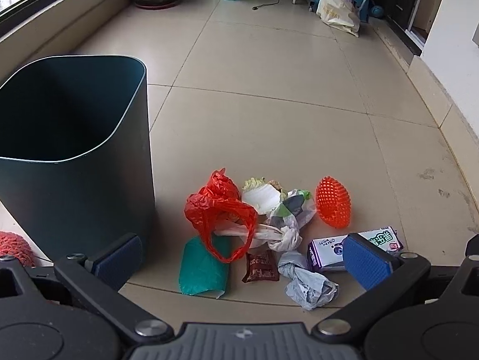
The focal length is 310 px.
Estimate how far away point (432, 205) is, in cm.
63.4
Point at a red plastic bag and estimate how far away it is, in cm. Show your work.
Location: (217, 200)
Endpoints: (199, 235), (243, 202)
Size in the image = sqrt((243 - 199)**2 + (235 - 202)**2) = 55 px
Real size ~ 9.3 cm
Depth = focal length * real size / size in the image = 310 * 9.3 / 55 = 52.4 cm
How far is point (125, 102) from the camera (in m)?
0.429
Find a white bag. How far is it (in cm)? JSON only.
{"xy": [335, 10], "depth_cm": 133.2}
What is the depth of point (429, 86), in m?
0.945
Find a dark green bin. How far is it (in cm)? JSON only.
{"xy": [59, 142], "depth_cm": 45.8}
